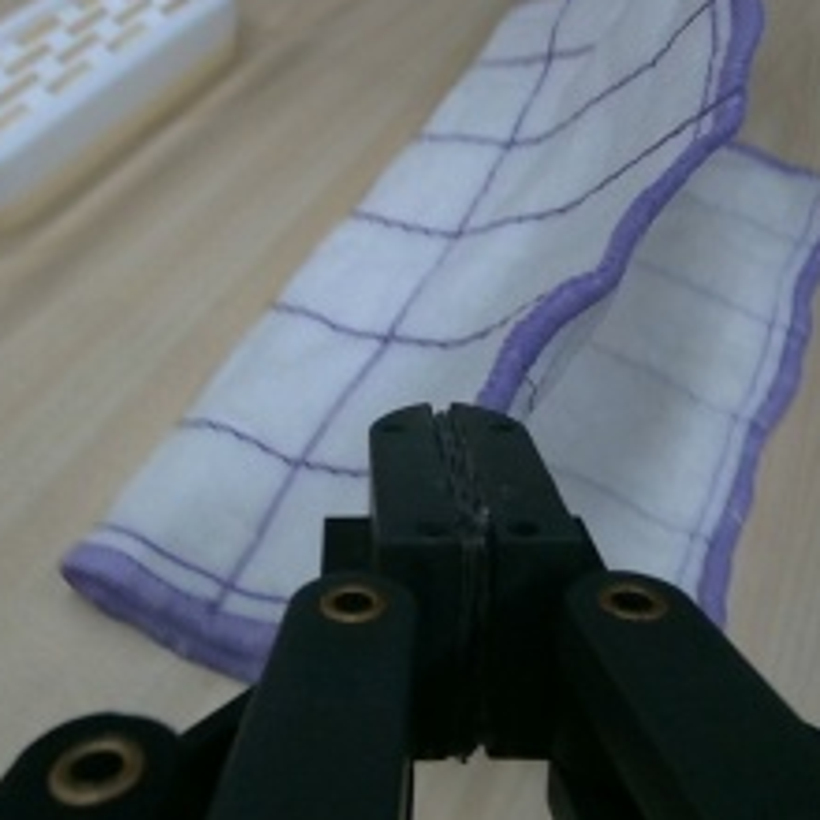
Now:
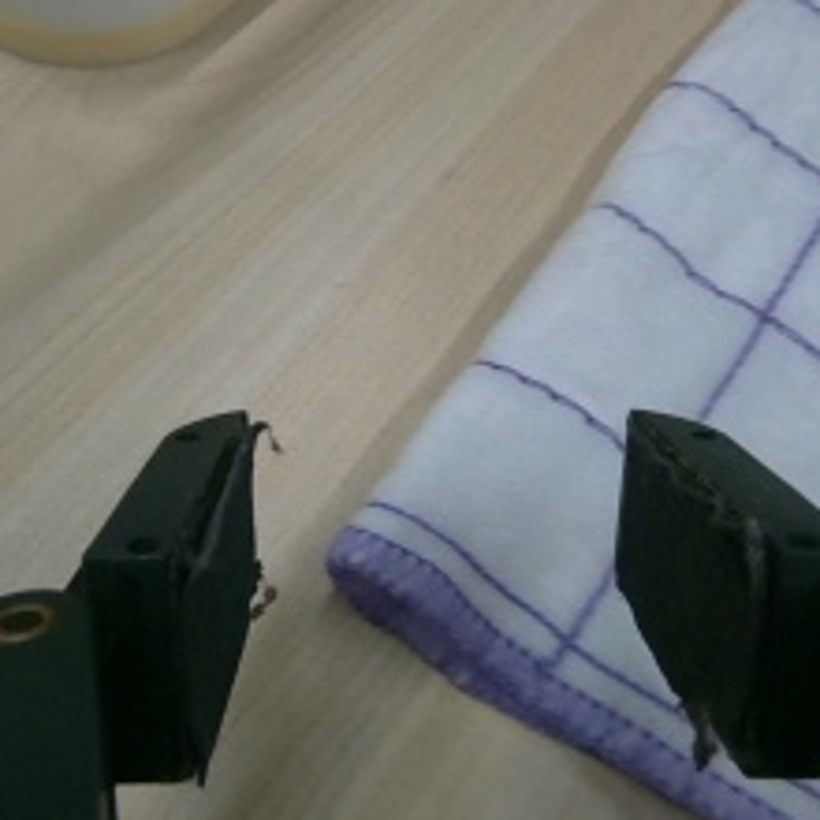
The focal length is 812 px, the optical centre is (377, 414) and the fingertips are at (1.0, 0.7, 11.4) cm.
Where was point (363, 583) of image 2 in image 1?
[85, 576]
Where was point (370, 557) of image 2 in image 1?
[89, 559]
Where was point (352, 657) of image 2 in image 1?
[83, 634]
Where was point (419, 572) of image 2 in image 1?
[123, 561]
